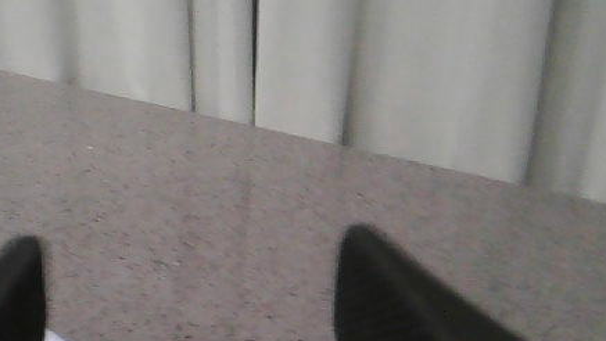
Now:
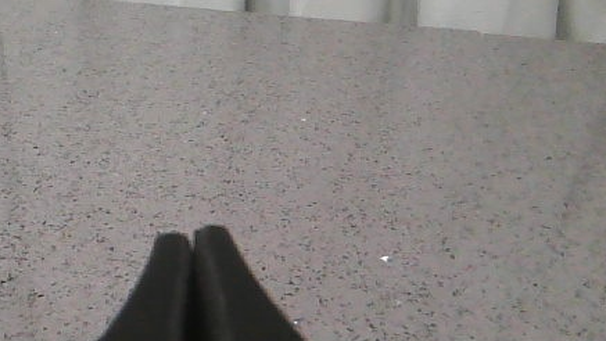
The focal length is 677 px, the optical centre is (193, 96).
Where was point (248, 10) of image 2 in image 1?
[531, 183]
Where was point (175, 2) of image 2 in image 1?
[444, 163]
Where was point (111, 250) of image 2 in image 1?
out of view
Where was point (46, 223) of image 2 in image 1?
out of view
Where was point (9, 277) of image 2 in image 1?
out of view
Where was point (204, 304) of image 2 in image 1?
on the gripper
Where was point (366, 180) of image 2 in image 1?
out of view
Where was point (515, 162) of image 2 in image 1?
out of view
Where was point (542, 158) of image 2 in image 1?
out of view
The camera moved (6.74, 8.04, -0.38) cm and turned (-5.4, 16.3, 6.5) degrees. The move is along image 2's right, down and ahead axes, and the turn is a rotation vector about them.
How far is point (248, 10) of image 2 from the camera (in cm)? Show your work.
Same point in image 1: (531, 183)
Lens distortion: small
With the camera's turn undone = (531, 183) rotated by (5.4, -16.3, -6.5) degrees = (318, 89)
Shift in y = 89 - 10 = 79 px
Pixels from centre = 89 - 96 = -7 px
Depth = (focal length · move down - pixels from centre · move ahead) / shift = (677 · 8.04 - (-7) · (-0.38)) / 79 = (5443.08 - 2.66) / 79 = 5440.42 / 79 = 68.9 cm
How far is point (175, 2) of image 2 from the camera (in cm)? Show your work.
Same point in image 1: (444, 163)
Lens distortion: small
With the camera's turn undone = (444, 163) rotated by (5.4, -16.3, -6.5) degrees = (243, 80)
Shift in y = 80 - 2 = 78 px
Pixels from centre = 80 - 96 = -16 px
Depth = (focal length · move down - pixels from centre · move ahead) / shift = (677 · 8.04 - (-16) · (-0.38)) / 78 = (5443.08 - 6.08) / 78 = 5437 / 78 = 69.7 cm
